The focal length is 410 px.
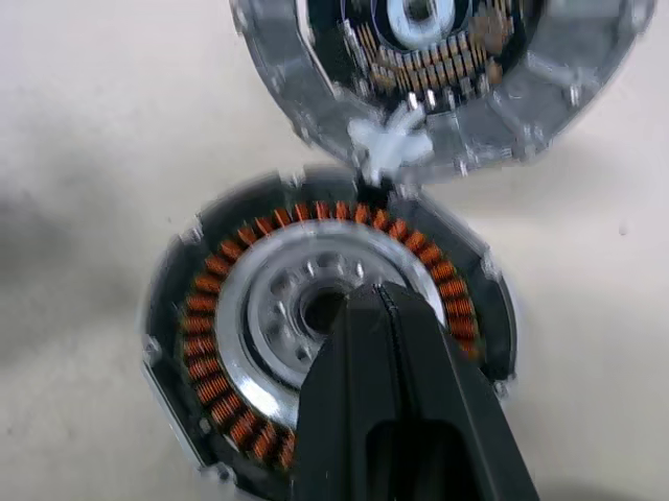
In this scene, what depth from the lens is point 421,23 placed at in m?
0.107

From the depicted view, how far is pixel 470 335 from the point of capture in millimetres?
110

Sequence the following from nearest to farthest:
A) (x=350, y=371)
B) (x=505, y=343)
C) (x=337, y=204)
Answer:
(x=350, y=371), (x=505, y=343), (x=337, y=204)

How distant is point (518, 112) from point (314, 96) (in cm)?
5.7

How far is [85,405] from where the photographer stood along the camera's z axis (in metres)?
0.116

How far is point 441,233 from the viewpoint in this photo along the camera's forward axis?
4.92 inches

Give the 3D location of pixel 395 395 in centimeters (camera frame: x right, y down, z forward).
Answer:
(0.9, 2.1, 6.0)

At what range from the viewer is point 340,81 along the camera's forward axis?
119 mm

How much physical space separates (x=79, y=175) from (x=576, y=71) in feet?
0.565

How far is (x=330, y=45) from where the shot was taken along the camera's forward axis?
113 millimetres

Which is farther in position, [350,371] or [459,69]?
[459,69]

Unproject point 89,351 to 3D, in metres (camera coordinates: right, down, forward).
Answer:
(-0.074, 0.030, 0.124)

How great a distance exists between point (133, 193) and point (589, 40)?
15.3 centimetres

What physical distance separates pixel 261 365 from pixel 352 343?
0.044 meters

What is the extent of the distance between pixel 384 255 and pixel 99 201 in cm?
11.1

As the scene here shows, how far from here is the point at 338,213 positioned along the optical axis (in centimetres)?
13.1

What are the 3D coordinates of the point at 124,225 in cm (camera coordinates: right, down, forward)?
(-7.6, -0.9, 15.0)

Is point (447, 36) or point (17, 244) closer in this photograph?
point (447, 36)

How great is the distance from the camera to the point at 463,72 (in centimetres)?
11.1

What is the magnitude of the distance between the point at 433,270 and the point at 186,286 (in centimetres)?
7.0

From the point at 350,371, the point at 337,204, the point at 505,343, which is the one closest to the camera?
the point at 350,371

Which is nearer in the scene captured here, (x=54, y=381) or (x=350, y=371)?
(x=350, y=371)

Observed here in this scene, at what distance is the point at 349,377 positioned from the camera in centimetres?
6.2
